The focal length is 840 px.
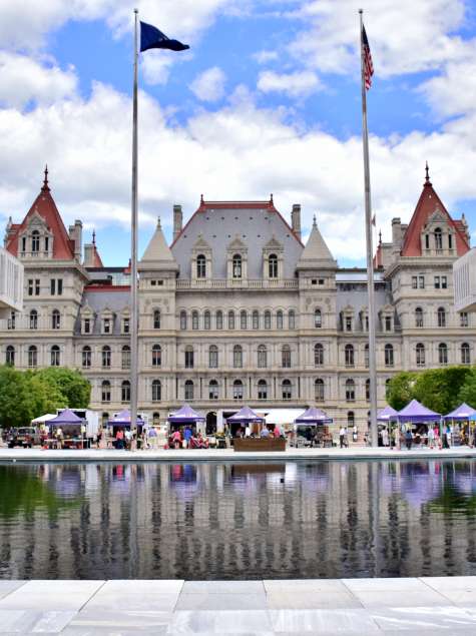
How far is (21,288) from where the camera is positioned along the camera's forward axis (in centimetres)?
3316

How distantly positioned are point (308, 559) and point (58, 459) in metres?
30.8

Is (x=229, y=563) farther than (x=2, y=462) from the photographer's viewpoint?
No

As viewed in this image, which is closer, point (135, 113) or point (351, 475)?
point (351, 475)

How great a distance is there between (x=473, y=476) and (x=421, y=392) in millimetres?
42101

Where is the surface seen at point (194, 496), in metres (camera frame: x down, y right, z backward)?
(4.96, -1.20, -23.41)

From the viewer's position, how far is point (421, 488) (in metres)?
25.4

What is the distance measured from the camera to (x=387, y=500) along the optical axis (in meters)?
21.7

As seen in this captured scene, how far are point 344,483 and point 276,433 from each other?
1537 inches

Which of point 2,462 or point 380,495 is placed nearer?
point 380,495

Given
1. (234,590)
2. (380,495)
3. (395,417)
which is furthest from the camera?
(395,417)

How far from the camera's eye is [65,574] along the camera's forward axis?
1209 centimetres

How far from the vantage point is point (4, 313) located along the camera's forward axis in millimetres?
33625

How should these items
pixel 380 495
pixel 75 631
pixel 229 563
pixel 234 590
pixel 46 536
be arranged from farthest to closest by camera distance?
pixel 380 495 → pixel 46 536 → pixel 229 563 → pixel 234 590 → pixel 75 631

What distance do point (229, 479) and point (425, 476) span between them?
7126 mm

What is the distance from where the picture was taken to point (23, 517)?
1864 cm

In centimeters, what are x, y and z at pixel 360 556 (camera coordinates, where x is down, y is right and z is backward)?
(380, 195, -1344)

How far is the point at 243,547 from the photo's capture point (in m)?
14.5

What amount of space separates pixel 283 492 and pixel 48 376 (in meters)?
58.0

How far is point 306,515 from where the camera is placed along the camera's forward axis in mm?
18672

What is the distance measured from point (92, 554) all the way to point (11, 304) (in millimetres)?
19468

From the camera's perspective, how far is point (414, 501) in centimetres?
2148

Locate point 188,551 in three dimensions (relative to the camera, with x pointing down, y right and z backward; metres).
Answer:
(3.89, -0.82, -14.04)
